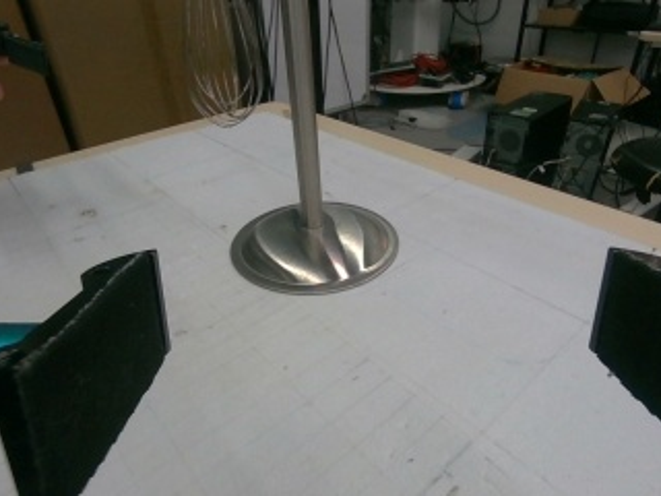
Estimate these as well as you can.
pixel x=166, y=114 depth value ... 185.0 cm
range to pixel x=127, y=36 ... 164.1 cm
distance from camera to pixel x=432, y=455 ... 22.8 cm
